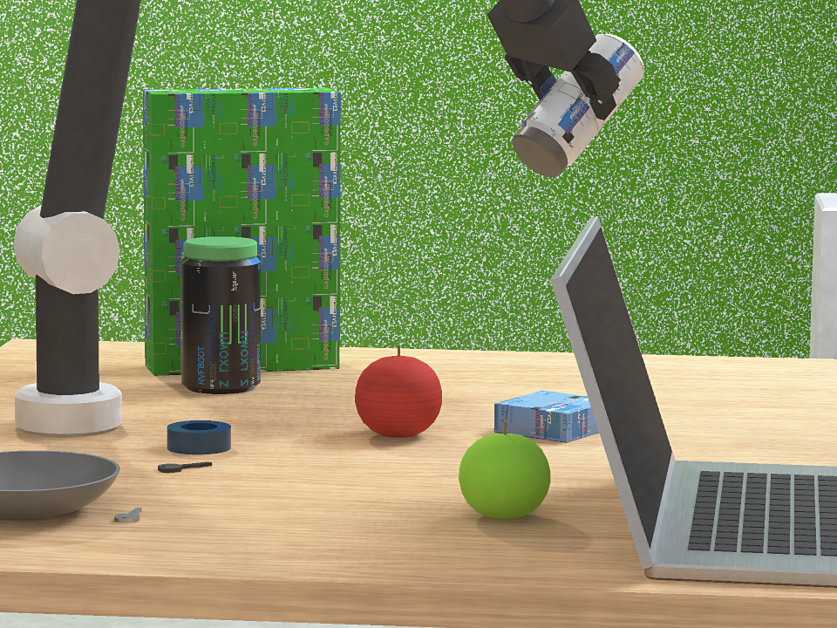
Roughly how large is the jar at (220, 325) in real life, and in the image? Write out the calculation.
Actual span ≈ 15.1 cm
Opposite edges: (220, 236), (220, 393)
Apparent span = 393 - 236 = 157 px
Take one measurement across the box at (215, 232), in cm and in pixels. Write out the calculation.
Actual span ≈ 19.6 cm
Opposite edges: (144, 232), (339, 232)
Apparent span = 339 - 144 = 195 px
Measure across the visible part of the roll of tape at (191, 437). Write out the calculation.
Actual span ≈ 5.5 cm
Opposite edges: (166, 437), (230, 437)
Apparent span = 230 - 166 = 64 px
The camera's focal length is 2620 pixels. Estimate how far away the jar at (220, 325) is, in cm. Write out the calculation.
Depth = focal length · actual span / apparent span = 2620 · 15.1 / 157 = 252.0 cm
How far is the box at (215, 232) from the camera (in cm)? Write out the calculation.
Depth = focal length · actual span / apparent span = 2620 · 19.6 / 195 = 263.3 cm
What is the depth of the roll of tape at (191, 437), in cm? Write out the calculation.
Depth = focal length · actual span / apparent span = 2620 · 5.5 / 64 = 225.2 cm
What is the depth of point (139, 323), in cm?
541.7
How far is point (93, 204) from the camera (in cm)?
231.5
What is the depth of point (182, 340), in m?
2.537
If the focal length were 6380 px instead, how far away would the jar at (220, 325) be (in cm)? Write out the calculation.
Depth = focal length · actual span / apparent span = 6380 · 15.1 / 157 = 613.6 cm
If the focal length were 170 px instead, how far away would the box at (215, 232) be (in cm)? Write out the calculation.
Depth = focal length · actual span / apparent span = 170 · 19.6 / 195 = 17.1 cm
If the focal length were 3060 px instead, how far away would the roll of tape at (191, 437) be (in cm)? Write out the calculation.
Depth = focal length · actual span / apparent span = 3060 · 5.5 / 64 = 263.0 cm
